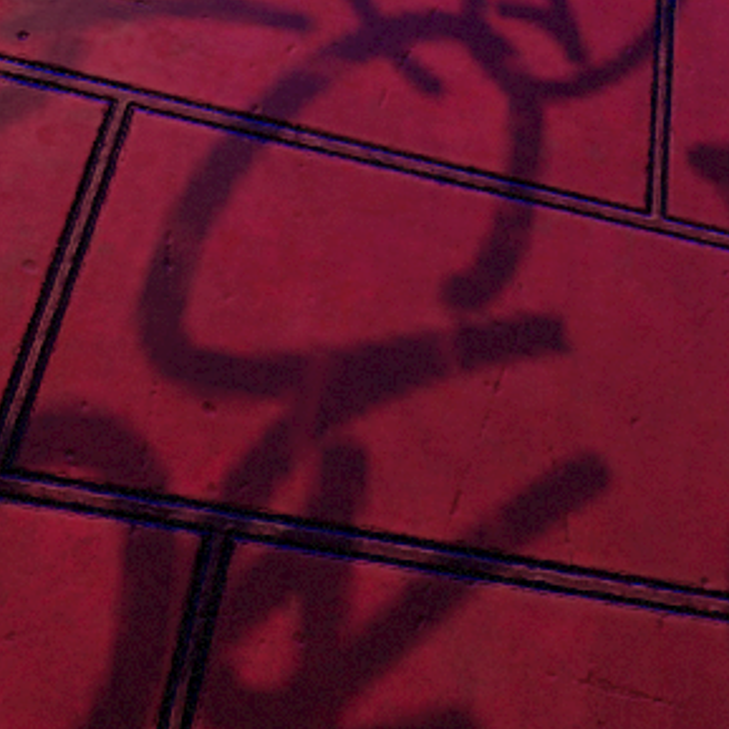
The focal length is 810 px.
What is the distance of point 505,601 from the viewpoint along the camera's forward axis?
965 millimetres

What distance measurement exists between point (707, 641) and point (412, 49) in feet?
2.88

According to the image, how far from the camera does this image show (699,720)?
96cm

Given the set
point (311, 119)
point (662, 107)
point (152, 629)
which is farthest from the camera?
point (662, 107)

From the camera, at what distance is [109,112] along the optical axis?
105 cm

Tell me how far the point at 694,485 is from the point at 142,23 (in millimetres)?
958

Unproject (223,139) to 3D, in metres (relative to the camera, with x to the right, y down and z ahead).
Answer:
(-0.18, -0.30, 1.06)

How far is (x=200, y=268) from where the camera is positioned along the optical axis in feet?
3.33

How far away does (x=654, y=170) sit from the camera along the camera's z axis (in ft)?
3.73

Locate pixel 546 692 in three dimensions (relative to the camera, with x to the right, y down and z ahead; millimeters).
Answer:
(210, 364, 947)

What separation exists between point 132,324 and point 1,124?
0.31 meters

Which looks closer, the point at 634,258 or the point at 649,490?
the point at 649,490

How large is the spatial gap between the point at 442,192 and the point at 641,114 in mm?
352

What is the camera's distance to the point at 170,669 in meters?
0.91

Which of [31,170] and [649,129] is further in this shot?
[649,129]

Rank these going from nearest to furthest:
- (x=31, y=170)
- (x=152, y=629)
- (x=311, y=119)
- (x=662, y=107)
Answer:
1. (x=152, y=629)
2. (x=31, y=170)
3. (x=311, y=119)
4. (x=662, y=107)

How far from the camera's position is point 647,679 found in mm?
964

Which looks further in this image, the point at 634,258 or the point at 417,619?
the point at 634,258

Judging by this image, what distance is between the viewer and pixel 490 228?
108cm

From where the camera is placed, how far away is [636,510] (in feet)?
3.31

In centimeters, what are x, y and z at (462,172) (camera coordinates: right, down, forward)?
(14, -27, 109)

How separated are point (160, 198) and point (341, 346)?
0.98 ft

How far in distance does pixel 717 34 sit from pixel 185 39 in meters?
0.84
